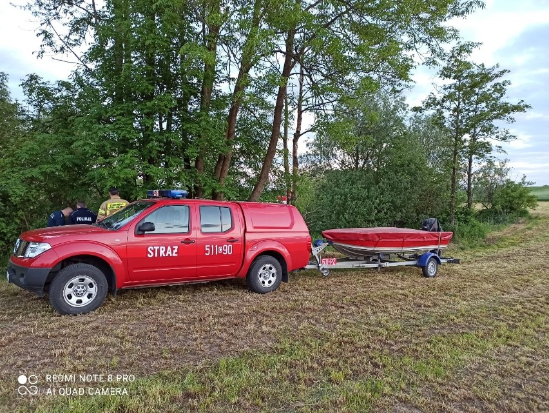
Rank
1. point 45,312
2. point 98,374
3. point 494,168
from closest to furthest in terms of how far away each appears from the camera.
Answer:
1. point 98,374
2. point 45,312
3. point 494,168

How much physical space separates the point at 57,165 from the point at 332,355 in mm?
7432

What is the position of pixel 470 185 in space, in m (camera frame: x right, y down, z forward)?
(10.47, -1.12, 19.19)

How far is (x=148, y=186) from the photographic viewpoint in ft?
28.8

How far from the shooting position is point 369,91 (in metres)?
10.8

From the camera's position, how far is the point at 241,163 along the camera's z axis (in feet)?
40.1

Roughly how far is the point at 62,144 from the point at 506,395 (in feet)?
32.1

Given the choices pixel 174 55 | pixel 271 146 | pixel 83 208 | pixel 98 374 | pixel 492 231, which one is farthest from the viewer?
pixel 492 231

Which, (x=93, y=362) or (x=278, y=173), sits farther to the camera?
(x=278, y=173)

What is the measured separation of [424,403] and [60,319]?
15.4ft

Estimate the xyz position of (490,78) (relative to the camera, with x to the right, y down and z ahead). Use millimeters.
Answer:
(8939, -5305, 14867)

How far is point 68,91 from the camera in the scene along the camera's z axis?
10.2 m

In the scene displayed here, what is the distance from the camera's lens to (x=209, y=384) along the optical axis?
3404 millimetres

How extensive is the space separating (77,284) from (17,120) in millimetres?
12276

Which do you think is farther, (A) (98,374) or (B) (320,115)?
(B) (320,115)

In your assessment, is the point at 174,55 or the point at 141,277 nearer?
the point at 141,277

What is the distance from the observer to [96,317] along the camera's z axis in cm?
516

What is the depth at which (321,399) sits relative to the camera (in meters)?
3.19

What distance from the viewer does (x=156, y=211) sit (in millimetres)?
6125

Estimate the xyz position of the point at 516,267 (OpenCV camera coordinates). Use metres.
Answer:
(6.75, 1.70, 10.00)

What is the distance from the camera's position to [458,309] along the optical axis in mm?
6047

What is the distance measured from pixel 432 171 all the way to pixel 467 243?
4672mm

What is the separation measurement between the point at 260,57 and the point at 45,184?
6334 millimetres
